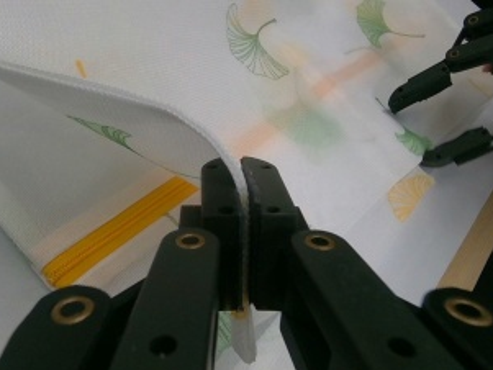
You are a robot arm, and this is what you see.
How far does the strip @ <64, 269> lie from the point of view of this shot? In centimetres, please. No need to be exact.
14 cm or so.
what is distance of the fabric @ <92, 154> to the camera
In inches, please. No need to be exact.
Estimated at 6 in.
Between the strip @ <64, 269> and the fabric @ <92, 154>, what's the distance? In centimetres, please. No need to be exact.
Roughly 5 cm.
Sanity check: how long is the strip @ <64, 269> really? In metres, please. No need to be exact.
Maybe 0.07 m.
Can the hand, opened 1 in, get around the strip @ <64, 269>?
Yep.
